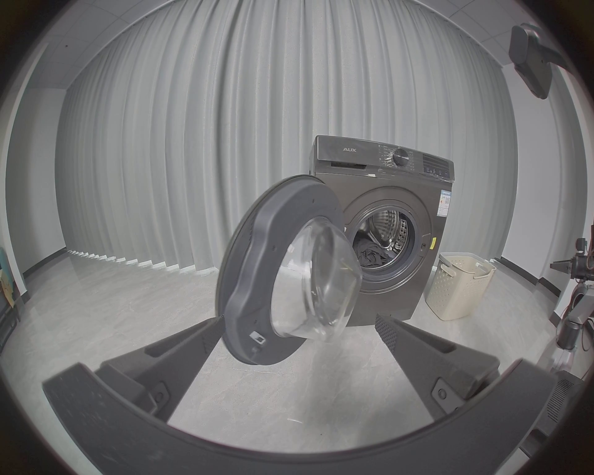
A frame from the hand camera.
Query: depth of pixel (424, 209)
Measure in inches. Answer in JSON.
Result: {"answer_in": 20.9}
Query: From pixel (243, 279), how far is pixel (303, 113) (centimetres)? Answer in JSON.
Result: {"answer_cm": 103.1}
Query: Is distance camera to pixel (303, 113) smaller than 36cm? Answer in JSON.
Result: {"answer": false}
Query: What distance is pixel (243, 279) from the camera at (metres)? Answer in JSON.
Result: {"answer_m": 0.212}
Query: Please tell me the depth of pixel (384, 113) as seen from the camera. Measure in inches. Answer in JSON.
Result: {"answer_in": 32.4}
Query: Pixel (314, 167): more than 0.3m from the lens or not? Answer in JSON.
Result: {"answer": true}
